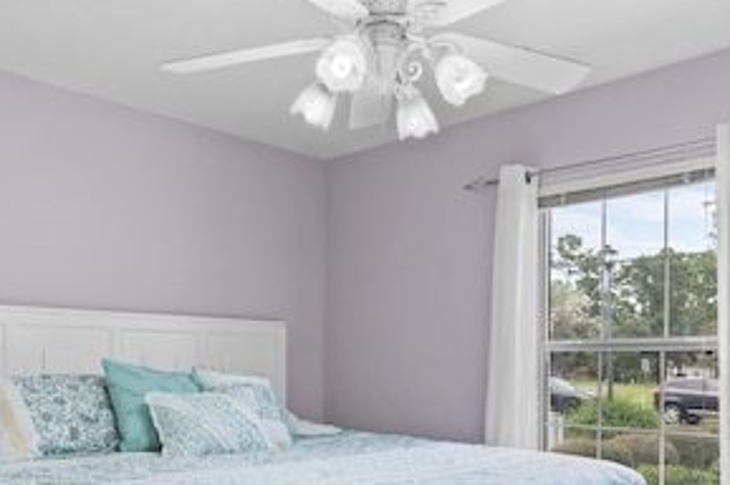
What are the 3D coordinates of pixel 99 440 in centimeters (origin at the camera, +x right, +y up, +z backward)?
(-100, -75, -282)

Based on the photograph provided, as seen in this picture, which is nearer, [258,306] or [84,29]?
[84,29]

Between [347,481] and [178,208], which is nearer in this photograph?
[347,481]

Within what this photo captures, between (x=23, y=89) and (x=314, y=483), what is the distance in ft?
7.49

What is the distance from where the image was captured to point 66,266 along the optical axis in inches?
136

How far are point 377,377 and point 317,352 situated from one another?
0.48 metres

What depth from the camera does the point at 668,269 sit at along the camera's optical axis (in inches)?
129

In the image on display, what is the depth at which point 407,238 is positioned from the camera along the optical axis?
13.7 ft

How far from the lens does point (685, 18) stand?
290 centimetres

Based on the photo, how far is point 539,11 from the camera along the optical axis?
9.31 feet

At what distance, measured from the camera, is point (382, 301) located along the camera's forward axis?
427cm

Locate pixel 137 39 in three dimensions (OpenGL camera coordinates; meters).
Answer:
(-0.86, 0.75, -3.07)

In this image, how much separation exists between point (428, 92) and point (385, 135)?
0.61 metres

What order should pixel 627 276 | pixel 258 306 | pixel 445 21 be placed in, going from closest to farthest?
1. pixel 445 21
2. pixel 627 276
3. pixel 258 306

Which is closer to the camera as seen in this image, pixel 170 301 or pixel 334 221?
pixel 170 301

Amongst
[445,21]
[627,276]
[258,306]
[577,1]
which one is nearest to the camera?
[445,21]

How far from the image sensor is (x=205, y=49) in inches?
123

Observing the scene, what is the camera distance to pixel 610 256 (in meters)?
3.49

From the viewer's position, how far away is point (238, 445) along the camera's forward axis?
9.29 ft

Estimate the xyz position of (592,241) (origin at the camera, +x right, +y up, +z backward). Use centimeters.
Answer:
(102, -1, -356)

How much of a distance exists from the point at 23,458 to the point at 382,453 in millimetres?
1249

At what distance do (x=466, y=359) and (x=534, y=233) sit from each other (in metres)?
0.71

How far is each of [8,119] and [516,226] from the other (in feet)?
7.38
